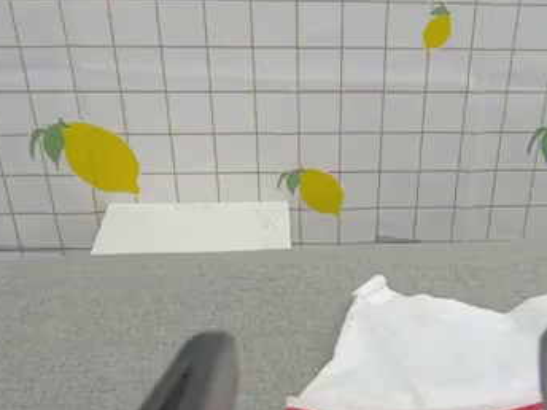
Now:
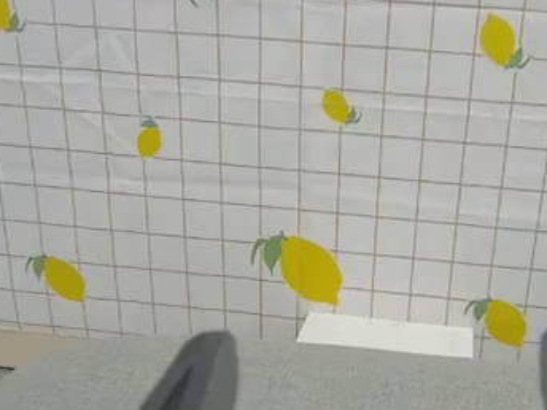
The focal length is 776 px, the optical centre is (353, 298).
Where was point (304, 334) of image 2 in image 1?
[110, 232]
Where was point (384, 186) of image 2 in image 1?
[168, 56]
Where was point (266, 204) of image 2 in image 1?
[35, 88]
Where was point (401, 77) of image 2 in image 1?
out of view
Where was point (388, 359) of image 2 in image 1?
[164, 267]
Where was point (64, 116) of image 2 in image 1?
out of view
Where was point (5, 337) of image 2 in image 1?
out of view
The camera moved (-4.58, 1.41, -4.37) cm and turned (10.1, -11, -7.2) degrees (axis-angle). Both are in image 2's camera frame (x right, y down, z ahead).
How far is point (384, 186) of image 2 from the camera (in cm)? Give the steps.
Same point in image 1: (168, 56)
Lens distortion: small
Without the rotation = (168, 56) rotated by (-10.1, 11, 7.2) degrees = (346, 193)
Disparity in x = 346 − 384 = -38 px
Pixels from centre = 346 − 353 = -7 px
Depth = (focal length × move right − pixels from centre × move ahead) / disparity = (776 × (-4.58) − (-7) × (-4.37)) / (-38) = (-3554.08 − 30.59) / (-38) = -3584.67 / (-38) = 94.3 cm
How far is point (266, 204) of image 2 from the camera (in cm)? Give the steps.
Same point in image 1: (35, 88)
Lens distortion: small
Without the rotation = (35, 88) rotated by (-10.1, 11, 7.2) degrees = (223, 211)
Disparity in x = 223 − 266 = -43 px
Pixels from centre = 223 − 353 = -130 px
Depth = (focal length × move right − pixels from centre × move ahead) / disparity = (776 × (-4.58) − (-130) × (-4.37)) / (-43) = (-3554.08 − 568.1) / (-43) = -4122.18 / (-43) = 95.9 cm
